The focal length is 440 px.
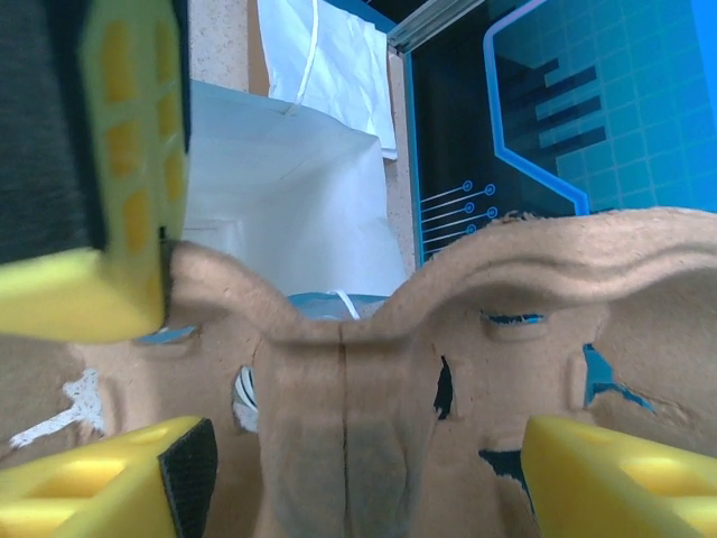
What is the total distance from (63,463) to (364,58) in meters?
0.653

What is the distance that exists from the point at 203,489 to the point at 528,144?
65.7 cm

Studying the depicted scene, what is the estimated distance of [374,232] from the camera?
29.9 cm

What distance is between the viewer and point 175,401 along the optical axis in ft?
0.355

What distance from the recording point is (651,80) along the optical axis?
527 mm

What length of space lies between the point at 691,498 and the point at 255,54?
585mm

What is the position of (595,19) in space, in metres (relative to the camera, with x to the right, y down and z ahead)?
(0.315, -0.340, 0.581)

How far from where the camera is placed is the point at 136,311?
0.073 metres

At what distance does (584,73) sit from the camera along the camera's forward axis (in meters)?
0.586

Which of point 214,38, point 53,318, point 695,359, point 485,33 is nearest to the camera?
point 53,318

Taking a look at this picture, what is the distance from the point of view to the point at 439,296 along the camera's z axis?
7.5cm

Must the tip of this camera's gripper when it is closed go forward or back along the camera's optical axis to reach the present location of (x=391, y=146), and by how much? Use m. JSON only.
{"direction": "forward", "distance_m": 0.532}

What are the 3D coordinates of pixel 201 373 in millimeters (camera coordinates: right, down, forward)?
(-39, 24, 107)

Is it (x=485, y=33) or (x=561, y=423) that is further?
(x=485, y=33)

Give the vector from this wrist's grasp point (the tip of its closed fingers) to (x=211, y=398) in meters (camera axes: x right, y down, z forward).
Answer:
(-0.038, -0.004, 0.014)

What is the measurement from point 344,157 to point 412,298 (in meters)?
0.245

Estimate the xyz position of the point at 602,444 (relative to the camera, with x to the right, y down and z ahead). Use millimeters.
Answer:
(41, 29, 74)

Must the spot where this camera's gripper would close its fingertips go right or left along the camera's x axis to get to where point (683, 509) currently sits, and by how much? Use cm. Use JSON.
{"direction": "right", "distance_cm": 4.0}

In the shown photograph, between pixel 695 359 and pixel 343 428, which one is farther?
pixel 695 359

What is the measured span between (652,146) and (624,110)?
0.201 ft

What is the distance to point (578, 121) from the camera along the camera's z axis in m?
0.586

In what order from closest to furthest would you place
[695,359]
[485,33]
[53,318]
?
[53,318] < [695,359] < [485,33]

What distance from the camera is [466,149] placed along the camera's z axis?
71.5 centimetres

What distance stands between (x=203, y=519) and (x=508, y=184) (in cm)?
64.7

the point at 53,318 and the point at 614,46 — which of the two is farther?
the point at 614,46

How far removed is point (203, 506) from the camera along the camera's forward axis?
8.7 centimetres

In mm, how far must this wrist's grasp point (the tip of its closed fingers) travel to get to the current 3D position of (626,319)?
69
